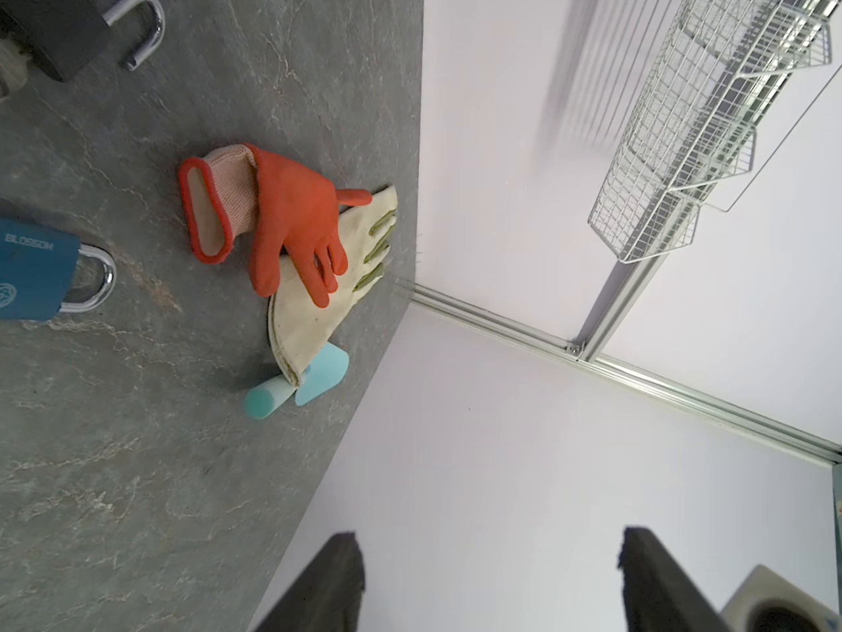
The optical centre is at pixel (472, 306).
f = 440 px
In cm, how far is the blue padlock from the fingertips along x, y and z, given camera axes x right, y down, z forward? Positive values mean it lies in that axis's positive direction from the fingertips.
(-18.0, -6.4, 7.5)

